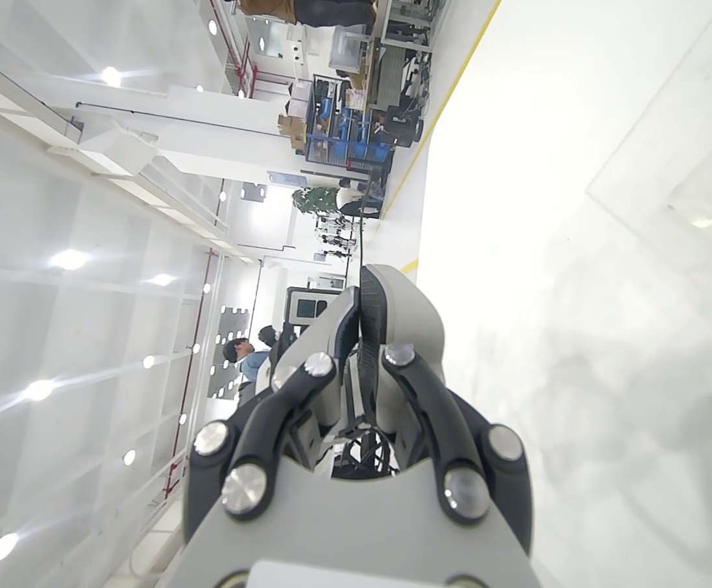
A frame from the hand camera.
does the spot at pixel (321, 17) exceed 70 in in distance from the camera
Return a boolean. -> true
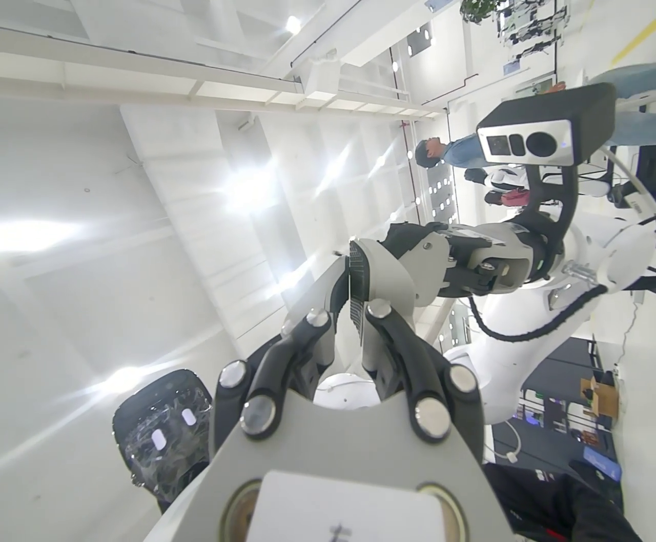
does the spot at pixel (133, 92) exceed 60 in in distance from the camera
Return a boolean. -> true
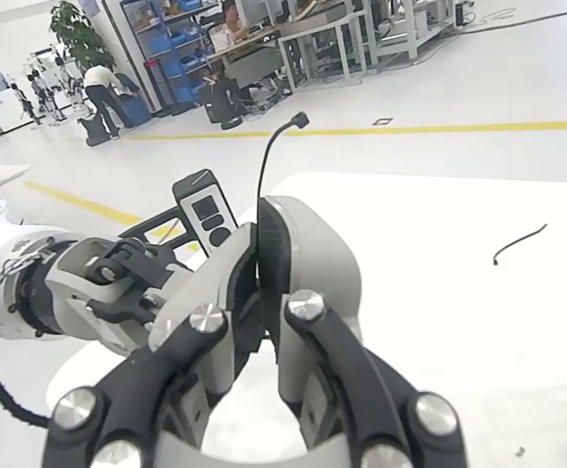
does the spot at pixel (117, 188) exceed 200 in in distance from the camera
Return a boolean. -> false
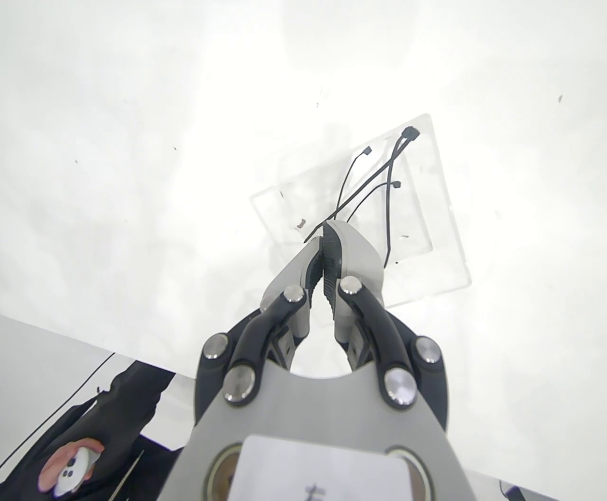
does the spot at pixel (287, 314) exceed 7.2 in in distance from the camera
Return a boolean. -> false
